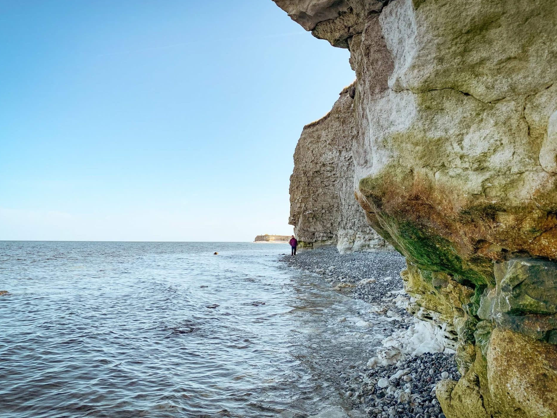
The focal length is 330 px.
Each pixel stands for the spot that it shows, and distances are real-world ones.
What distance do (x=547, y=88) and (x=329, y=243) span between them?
129 feet

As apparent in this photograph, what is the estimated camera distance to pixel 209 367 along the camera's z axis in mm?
7910

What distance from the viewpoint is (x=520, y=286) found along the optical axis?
3235 mm

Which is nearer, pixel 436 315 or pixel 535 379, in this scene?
pixel 535 379

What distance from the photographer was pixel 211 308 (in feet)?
47.4

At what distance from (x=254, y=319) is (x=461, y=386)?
926cm

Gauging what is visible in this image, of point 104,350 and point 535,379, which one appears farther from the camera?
point 104,350

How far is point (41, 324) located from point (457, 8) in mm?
14139

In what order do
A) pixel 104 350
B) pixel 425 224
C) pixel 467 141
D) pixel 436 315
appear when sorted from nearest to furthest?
pixel 467 141 < pixel 425 224 < pixel 436 315 < pixel 104 350

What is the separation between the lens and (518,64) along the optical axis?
3407 millimetres

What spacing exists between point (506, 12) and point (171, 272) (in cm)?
3105

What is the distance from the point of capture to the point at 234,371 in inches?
304

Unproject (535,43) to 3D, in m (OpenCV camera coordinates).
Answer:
(2.53, -1.63, 3.28)

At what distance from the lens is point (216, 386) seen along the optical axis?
22.7ft

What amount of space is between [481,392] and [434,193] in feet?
7.63

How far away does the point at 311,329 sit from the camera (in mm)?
10756

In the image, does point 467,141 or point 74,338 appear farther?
point 74,338

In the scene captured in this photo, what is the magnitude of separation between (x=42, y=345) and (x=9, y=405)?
144 inches

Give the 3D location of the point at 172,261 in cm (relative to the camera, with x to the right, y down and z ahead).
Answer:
(-1454, 715, 4546)

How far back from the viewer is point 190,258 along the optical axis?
2105 inches

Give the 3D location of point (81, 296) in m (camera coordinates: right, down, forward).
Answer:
(-10.05, 4.47, 16.98)

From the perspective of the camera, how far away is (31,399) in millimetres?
6230

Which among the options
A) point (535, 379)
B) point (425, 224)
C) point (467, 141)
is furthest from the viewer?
point (425, 224)
